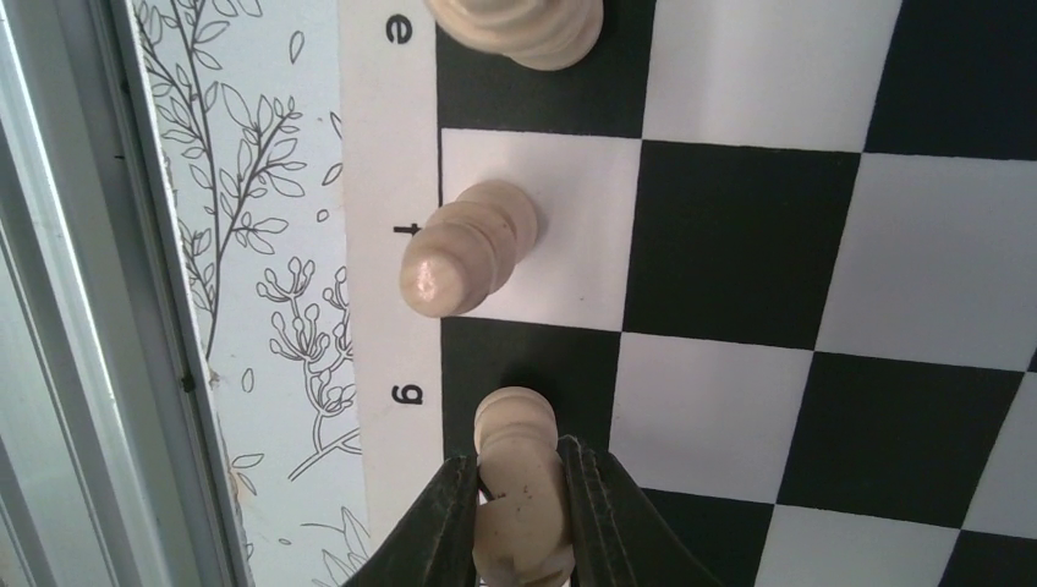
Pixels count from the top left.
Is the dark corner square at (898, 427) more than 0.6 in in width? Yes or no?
yes
